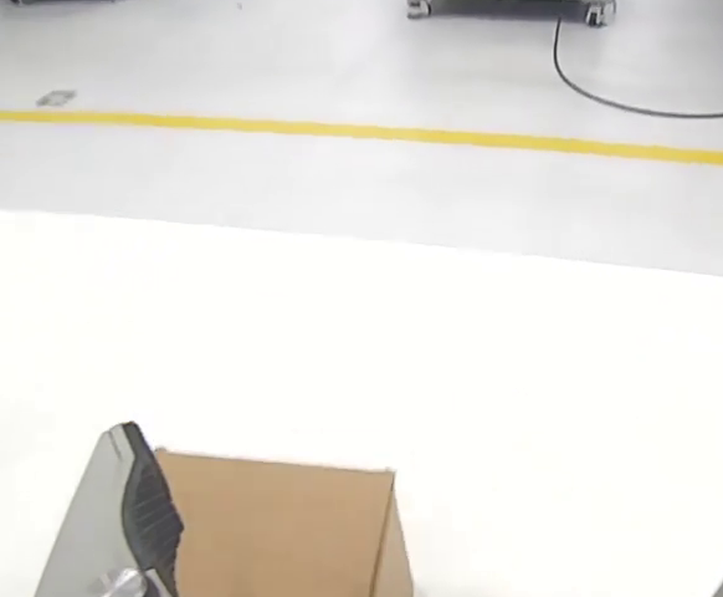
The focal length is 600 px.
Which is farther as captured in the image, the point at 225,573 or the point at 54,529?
the point at 54,529

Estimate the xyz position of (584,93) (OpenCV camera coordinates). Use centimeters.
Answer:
(77.9, -73.7, 216.0)

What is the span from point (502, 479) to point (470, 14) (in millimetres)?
3054

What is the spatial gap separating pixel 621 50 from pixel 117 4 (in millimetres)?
2677

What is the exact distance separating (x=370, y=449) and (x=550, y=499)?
9.2 centimetres

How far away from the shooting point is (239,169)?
1964mm

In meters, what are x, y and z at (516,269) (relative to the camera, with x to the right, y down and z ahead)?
(0.095, -0.018, 0.383)

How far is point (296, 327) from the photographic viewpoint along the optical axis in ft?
1.205

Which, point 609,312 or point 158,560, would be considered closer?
point 158,560

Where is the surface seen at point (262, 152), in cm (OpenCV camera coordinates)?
(-32.2, -44.6, 204.0)

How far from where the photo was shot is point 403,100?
2.246 m

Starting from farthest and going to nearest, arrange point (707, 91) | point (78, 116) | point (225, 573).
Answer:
point (78, 116) > point (707, 91) > point (225, 573)

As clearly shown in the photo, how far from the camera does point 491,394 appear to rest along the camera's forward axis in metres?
0.309

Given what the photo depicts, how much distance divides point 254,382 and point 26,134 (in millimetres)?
2400

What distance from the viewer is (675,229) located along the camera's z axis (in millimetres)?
1457

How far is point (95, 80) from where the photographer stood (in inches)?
107.14

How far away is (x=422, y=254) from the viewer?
406 mm

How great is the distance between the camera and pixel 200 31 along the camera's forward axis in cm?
306.6

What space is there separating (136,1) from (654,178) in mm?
3071

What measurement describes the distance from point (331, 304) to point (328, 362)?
0.161 feet

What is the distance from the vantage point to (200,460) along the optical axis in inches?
7.85

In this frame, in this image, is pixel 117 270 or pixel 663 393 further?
pixel 117 270

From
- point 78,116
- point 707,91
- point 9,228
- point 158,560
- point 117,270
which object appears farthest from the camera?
point 78,116
